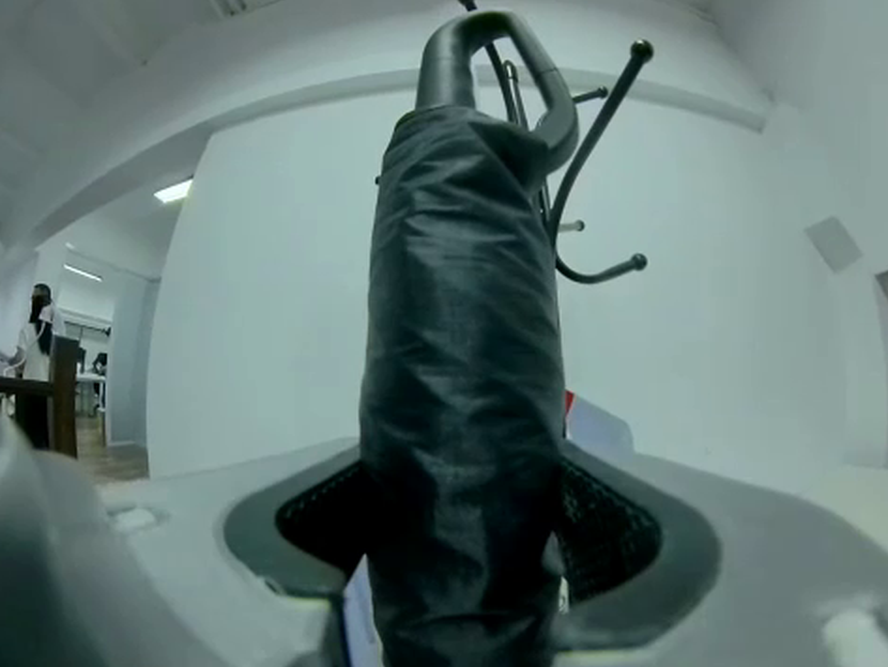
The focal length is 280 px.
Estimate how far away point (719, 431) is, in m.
0.534
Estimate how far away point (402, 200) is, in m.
0.094
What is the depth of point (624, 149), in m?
0.779
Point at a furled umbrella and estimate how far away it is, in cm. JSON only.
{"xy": [466, 359], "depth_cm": 7.6}
